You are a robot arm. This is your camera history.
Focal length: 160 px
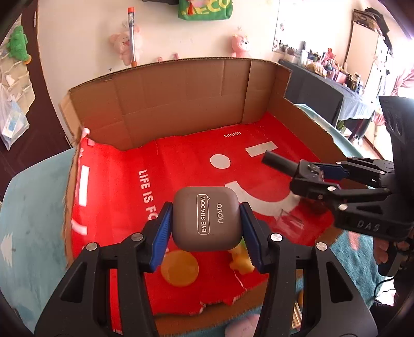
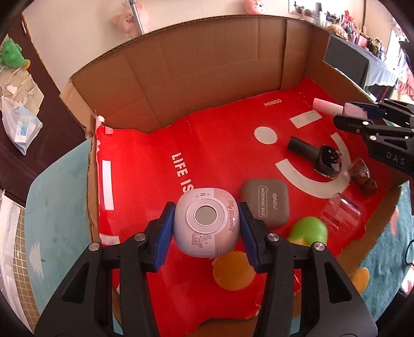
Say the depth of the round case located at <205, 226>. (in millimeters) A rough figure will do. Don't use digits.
ninety-four millimetres

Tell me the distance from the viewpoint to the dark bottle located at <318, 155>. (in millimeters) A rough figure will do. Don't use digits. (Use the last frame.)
one hundred fifty-five millimetres

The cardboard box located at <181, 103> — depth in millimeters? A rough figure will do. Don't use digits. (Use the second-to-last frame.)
two hundred thirty-five millimetres

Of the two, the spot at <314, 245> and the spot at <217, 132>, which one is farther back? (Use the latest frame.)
the spot at <217, 132>

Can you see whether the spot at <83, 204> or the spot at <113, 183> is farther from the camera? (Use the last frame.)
the spot at <83, 204>

